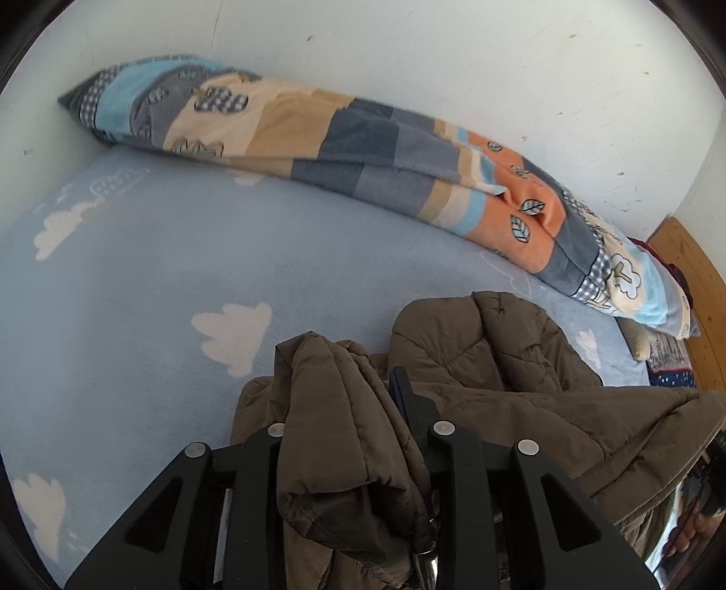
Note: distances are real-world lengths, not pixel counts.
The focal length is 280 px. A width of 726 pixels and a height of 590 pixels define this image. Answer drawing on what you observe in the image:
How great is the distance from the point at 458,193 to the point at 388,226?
0.129 meters

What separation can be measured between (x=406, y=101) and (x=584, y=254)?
0.642m

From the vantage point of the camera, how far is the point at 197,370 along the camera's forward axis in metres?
0.209

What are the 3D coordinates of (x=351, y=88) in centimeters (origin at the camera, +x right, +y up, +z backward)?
(-3.2, 64.8, -65.7)

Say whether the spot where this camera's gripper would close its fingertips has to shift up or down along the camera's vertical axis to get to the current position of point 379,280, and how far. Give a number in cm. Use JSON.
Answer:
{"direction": "up", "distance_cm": 6.4}

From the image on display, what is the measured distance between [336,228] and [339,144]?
0.461 feet

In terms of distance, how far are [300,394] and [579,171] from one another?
109.9cm

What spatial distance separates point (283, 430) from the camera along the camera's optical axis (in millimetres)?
76

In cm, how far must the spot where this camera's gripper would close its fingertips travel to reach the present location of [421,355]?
10.0

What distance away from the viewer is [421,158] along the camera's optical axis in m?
0.397

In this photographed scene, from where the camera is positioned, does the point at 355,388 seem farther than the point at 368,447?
Yes

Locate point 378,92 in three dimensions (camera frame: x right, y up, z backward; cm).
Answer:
(4.8, 62.9, -65.9)

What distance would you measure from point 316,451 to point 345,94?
90.7cm

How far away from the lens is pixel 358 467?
6.2 centimetres

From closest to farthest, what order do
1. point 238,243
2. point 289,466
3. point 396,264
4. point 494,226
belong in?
point 289,466 → point 238,243 → point 396,264 → point 494,226

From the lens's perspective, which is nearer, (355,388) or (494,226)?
(355,388)

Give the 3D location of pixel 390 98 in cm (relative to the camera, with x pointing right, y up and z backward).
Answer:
(8.6, 61.3, -66.8)

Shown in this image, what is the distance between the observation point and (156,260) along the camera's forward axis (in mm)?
260

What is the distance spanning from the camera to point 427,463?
6.8 cm

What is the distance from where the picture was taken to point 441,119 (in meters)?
0.688

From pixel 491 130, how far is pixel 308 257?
755 mm

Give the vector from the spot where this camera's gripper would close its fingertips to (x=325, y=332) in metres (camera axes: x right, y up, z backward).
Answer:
(-0.036, 0.007, -0.145)

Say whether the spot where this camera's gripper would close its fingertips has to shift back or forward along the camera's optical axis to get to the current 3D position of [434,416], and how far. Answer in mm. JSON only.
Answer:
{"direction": "back", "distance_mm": 43}

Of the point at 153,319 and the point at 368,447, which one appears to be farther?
the point at 153,319

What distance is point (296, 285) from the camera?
11.86 inches

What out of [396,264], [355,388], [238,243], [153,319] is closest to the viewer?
[355,388]

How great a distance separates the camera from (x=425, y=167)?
0.396 metres
